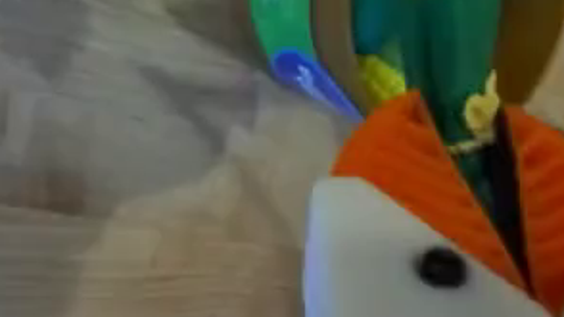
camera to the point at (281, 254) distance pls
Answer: 385 mm
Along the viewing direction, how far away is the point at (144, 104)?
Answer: 315 mm
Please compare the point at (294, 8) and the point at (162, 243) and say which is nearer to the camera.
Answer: the point at (294, 8)
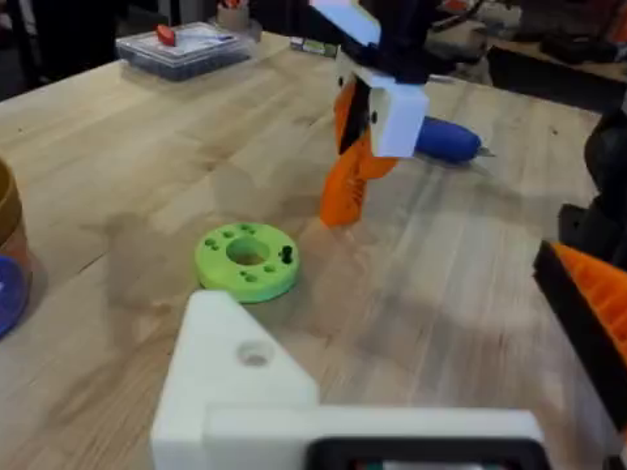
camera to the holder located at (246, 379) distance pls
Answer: 103 mm
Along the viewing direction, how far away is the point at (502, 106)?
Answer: 826 mm
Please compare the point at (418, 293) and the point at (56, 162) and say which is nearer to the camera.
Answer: the point at (418, 293)
